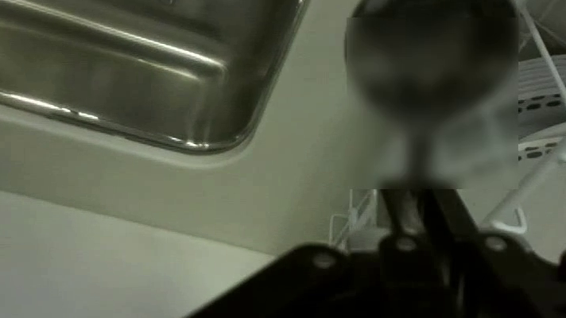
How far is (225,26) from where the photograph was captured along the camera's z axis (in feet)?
1.770

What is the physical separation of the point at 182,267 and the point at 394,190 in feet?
1.413

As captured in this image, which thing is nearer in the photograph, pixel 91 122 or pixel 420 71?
pixel 420 71

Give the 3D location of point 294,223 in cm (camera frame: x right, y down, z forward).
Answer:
(1.1, 6.1, 55.1)

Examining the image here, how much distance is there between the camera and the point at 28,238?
542mm

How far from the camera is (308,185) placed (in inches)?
20.18

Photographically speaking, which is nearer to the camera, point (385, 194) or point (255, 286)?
point (255, 286)

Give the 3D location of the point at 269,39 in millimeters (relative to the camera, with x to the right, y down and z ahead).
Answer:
(-12, -102, 499)

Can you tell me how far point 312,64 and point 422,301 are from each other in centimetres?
33.9

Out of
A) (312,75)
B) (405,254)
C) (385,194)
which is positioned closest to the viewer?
(405,254)

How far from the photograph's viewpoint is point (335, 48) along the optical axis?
41.3cm

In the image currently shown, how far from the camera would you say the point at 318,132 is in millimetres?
469

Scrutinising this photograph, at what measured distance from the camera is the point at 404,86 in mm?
163

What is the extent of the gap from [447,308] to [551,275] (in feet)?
0.114

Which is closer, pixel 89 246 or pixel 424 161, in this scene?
pixel 424 161

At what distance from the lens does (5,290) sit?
51.3 cm

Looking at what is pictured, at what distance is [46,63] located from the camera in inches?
20.66

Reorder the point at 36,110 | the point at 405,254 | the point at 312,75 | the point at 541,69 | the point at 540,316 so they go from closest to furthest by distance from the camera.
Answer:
the point at 540,316
the point at 405,254
the point at 541,69
the point at 312,75
the point at 36,110

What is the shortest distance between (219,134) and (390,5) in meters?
0.369

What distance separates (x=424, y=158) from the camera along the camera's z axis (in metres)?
0.166

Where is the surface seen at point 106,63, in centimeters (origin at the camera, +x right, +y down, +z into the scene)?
(-15.9, -8.7, 53.7)

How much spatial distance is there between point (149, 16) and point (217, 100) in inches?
4.08

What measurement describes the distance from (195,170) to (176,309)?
13.1cm
